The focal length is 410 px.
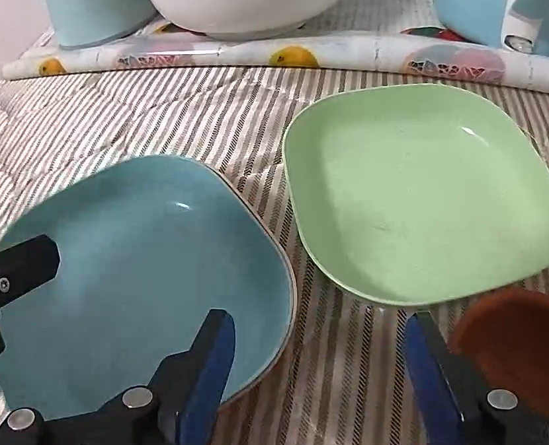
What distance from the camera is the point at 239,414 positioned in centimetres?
16.4

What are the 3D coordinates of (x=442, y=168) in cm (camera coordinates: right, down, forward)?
(10.2, -3.3, 23.2)

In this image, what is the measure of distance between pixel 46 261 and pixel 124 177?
0.082m

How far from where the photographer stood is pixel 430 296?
0.185 m

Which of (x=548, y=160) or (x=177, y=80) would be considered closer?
(x=548, y=160)

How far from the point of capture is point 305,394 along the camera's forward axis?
0.545 feet

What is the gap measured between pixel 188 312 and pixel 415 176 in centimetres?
14.9

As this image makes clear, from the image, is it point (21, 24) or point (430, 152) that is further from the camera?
point (21, 24)

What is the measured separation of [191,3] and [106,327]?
0.777 feet

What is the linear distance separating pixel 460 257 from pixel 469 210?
3.3cm

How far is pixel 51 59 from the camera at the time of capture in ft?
1.115

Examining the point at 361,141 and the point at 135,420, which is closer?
the point at 135,420

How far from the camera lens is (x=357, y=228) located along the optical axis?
21.4 cm

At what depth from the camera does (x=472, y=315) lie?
0.149 metres

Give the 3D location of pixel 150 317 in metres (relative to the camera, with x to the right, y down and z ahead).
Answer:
(-0.061, 0.045, 0.187)

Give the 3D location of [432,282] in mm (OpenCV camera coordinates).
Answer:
(78, 30, 190)

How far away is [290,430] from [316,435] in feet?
0.037

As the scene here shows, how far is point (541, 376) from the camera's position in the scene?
0.142 meters

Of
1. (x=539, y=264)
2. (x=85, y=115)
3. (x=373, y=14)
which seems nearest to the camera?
(x=539, y=264)

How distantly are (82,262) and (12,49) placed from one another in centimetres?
59.0

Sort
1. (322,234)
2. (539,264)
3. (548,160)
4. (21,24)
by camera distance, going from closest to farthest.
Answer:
(539,264), (322,234), (548,160), (21,24)

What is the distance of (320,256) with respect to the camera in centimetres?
17.6

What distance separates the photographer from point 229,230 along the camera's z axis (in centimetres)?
19.8
